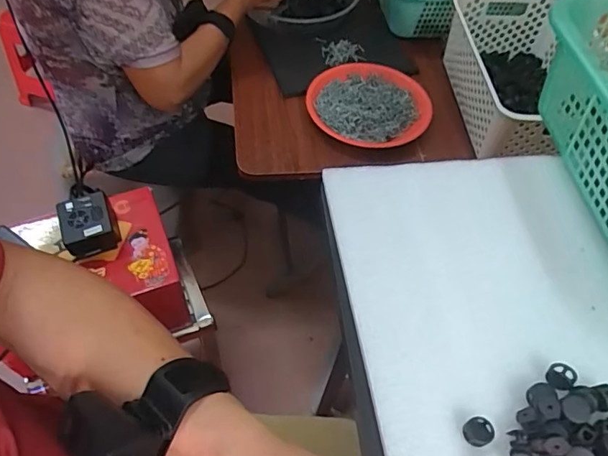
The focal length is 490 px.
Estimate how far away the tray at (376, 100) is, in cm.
80.6
